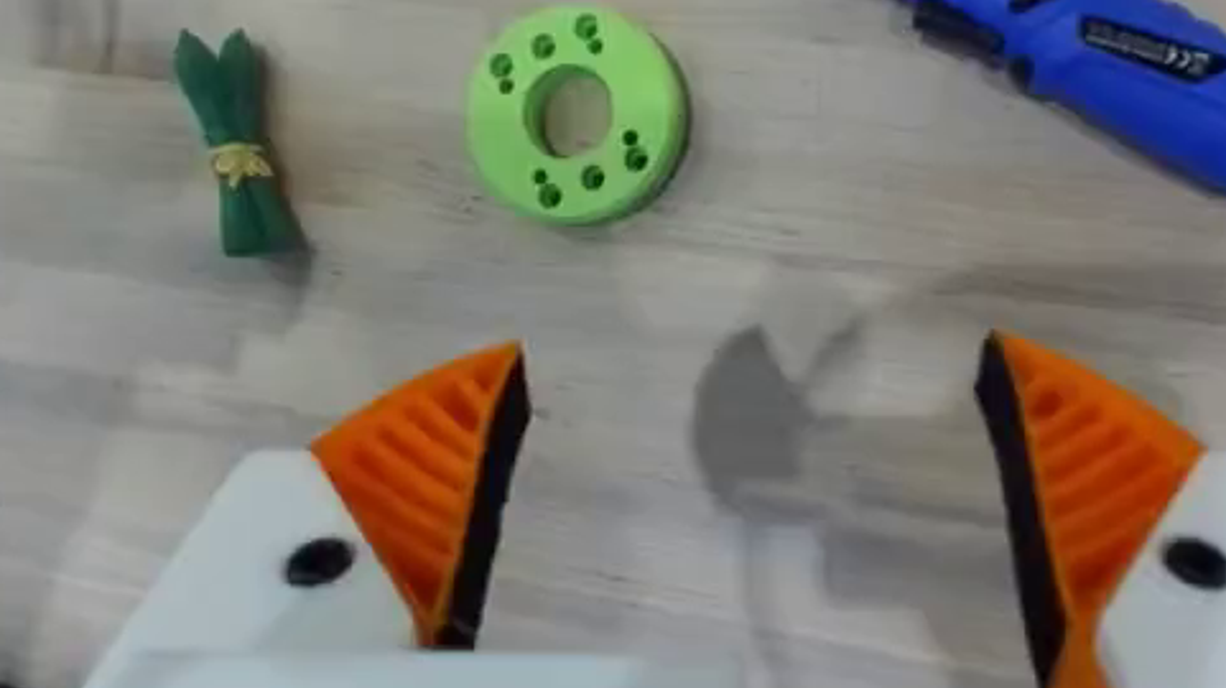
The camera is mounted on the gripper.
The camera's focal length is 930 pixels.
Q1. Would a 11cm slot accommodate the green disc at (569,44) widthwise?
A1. Yes

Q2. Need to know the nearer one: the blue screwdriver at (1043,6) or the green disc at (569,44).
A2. The blue screwdriver

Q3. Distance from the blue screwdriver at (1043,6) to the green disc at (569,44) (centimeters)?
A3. 18.0cm

